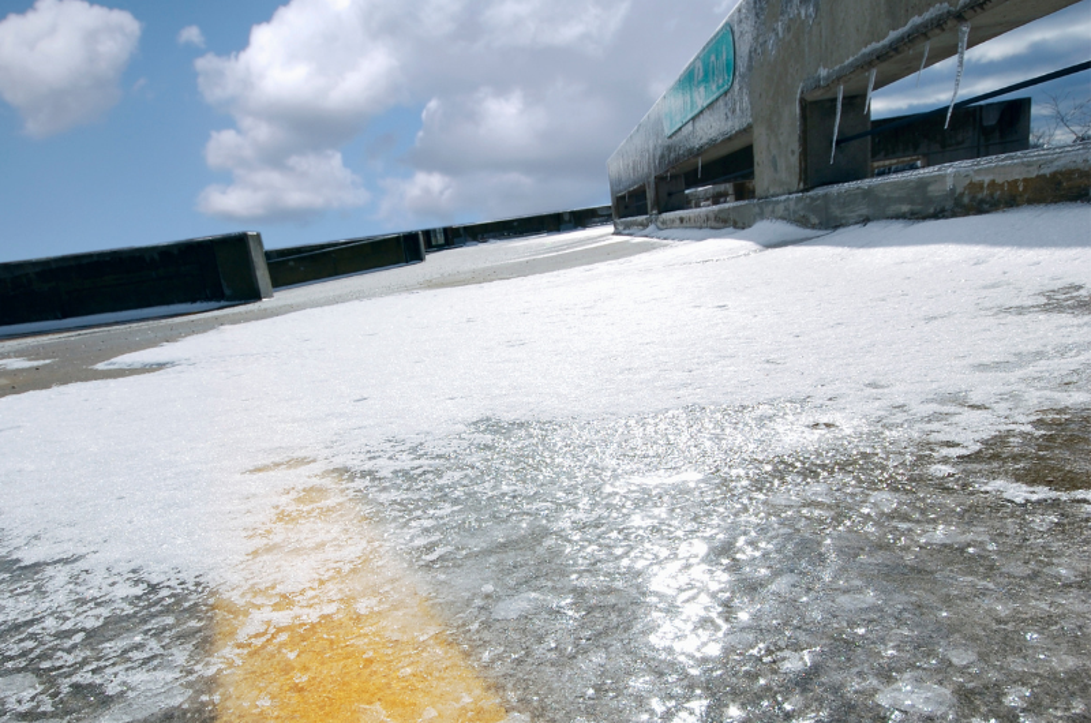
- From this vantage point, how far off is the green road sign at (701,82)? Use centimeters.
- About 410.6 centimeters from the camera.
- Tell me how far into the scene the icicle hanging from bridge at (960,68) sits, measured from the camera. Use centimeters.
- Close to 217.5 centimeters.
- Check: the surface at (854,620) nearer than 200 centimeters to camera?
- yes
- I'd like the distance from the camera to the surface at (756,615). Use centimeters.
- Approximately 91.4 centimeters.
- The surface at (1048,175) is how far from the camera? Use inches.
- Depth: 72.6 inches.
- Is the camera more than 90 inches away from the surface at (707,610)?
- no
